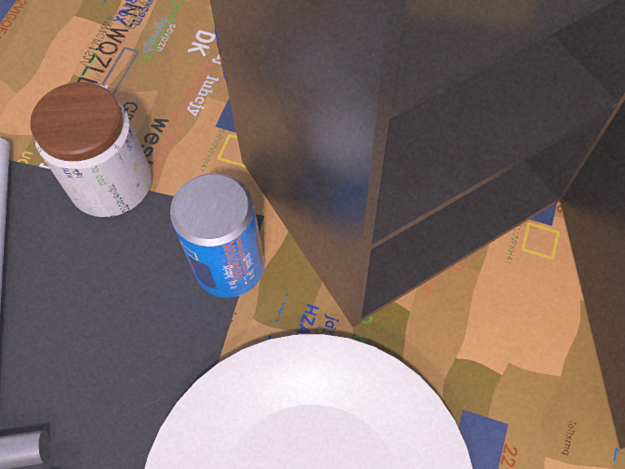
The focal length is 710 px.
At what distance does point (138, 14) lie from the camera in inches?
32.05

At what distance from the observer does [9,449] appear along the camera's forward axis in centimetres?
58.2

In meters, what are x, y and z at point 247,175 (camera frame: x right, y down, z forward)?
(-0.065, -0.060, 0.721)

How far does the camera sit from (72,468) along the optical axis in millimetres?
600

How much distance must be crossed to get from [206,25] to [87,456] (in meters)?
0.472

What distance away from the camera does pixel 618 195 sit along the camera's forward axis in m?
0.566

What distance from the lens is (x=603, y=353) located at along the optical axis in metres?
0.617

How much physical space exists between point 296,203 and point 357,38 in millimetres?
288

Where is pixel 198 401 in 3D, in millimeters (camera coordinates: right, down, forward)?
(-96, 140, 602)

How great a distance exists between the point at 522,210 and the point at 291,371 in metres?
0.276

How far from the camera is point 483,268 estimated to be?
2.205ft

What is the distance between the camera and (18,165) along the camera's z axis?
729mm

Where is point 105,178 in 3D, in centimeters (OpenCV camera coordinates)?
(-18.3, -5.0, 63.7)

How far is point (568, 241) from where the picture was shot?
68.3 centimetres

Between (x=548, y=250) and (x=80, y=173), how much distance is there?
0.439 metres

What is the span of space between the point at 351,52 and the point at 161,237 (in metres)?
0.400

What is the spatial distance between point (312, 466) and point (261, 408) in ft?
0.212

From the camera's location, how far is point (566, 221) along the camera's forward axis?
68.4cm
